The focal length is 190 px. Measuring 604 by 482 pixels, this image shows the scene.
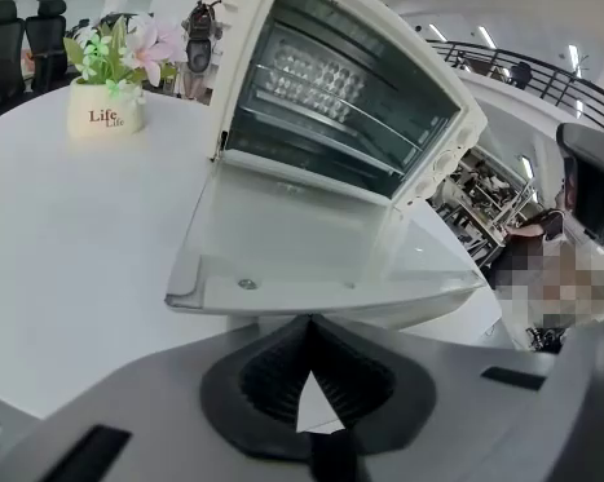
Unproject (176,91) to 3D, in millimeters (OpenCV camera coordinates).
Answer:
(-1950, -2249, 2182)

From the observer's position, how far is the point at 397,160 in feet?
1.096

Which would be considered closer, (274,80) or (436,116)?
(436,116)

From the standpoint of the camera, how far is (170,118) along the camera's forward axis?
29.2 cm

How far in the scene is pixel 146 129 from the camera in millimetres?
240

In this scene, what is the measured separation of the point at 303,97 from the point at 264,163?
9.78 inches

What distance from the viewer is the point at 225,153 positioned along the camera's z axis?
0.741 feet

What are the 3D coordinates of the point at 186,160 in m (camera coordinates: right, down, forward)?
(-0.161, -0.108, 0.234)

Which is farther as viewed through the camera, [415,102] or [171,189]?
[415,102]

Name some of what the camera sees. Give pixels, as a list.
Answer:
- bench [35, 215]
- oven [339, 88]
- door [291, 235]

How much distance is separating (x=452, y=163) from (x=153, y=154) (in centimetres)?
48.3

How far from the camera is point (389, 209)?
0.352 meters

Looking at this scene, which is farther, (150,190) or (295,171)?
(295,171)

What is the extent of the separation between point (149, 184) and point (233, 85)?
0.144 metres

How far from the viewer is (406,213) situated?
1.243 ft

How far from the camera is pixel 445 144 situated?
0.849 ft

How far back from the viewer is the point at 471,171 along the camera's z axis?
258.7cm

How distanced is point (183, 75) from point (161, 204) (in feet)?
11.322
